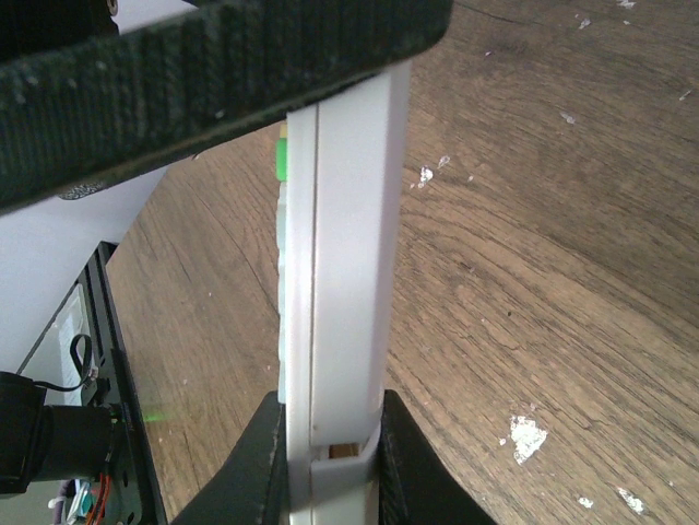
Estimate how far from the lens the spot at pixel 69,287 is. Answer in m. It's about 0.624 m away.
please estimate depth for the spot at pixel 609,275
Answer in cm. Roughly 19.3 cm from the viewpoint.
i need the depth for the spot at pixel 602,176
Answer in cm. About 20.8 cm from the camera.
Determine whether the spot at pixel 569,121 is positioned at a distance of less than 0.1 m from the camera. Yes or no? No
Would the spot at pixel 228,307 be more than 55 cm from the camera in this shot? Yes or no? No
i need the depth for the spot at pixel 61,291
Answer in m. 0.623 m.
